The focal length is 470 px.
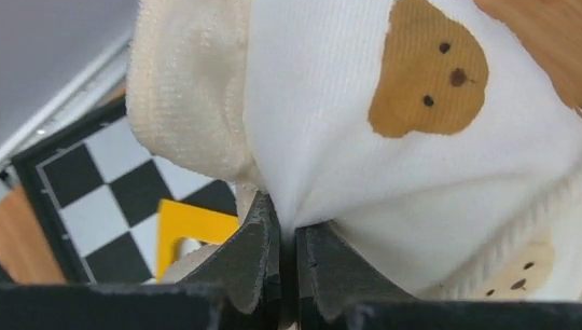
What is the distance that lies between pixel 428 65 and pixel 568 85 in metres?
0.31

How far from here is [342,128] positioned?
4.39 inches

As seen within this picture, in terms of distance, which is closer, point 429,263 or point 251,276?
point 251,276

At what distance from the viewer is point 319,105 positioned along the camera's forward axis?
0.11m

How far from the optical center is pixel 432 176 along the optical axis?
112mm

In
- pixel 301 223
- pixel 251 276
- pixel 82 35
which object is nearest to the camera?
pixel 251 276

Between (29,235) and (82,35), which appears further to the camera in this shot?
(82,35)

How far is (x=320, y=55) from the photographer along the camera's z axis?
0.11 meters

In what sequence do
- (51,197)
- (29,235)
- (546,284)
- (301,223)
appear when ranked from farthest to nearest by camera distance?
1. (29,235)
2. (51,197)
3. (546,284)
4. (301,223)

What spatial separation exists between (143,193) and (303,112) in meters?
0.23

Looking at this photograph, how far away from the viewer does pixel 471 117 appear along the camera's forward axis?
0.12 metres

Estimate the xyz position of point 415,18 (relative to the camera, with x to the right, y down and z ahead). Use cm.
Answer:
(3.2, -3.7, 11.6)

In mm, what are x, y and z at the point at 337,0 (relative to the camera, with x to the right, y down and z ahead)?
(12, -41, 115)

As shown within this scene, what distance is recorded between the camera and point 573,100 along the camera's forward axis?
0.36m

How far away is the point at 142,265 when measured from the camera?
0.995 feet

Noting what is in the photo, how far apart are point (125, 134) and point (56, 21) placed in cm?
11.4

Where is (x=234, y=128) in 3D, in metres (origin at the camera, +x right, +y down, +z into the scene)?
(-0.016, -0.011, 0.135)

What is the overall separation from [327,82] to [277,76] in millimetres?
15

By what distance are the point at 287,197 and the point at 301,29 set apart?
0.04m

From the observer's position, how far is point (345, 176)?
0.364 ft

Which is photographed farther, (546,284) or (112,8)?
(112,8)

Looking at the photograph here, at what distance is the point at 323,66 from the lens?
11.3cm
